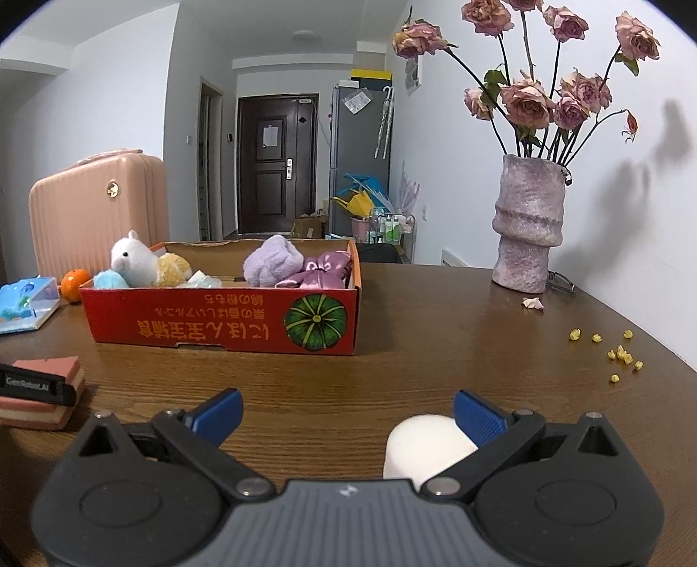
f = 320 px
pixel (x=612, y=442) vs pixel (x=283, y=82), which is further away pixel (x=283, y=82)
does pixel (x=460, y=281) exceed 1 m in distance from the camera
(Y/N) N
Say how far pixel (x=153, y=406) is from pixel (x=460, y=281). ~0.52 m
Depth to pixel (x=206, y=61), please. ~2.50 m
